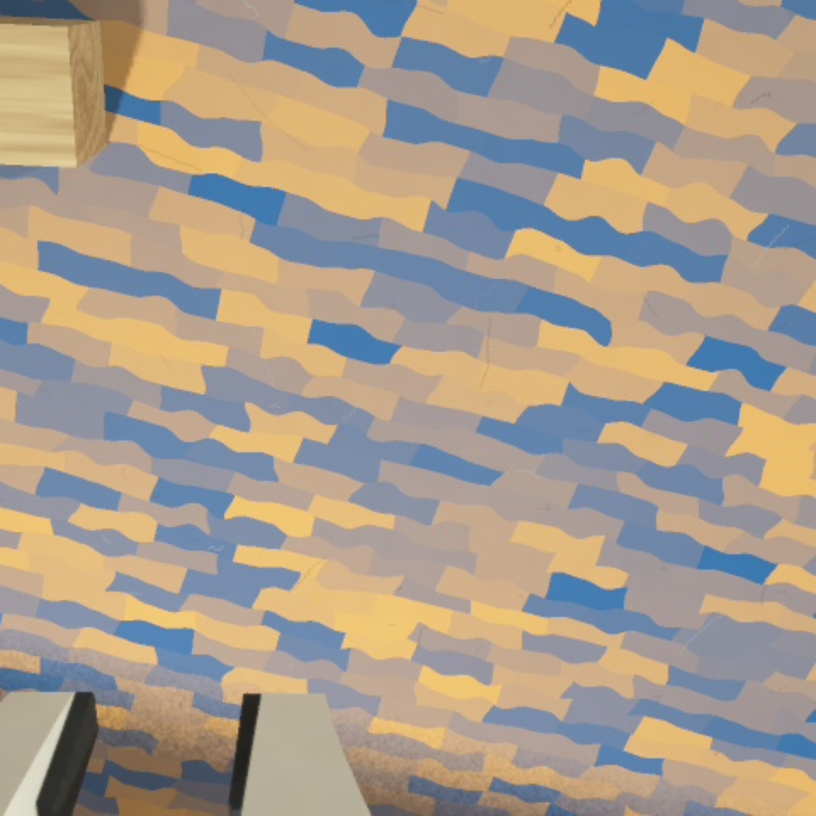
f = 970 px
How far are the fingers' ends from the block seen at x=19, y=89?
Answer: 20.2 cm
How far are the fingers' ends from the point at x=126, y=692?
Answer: 29.6 cm
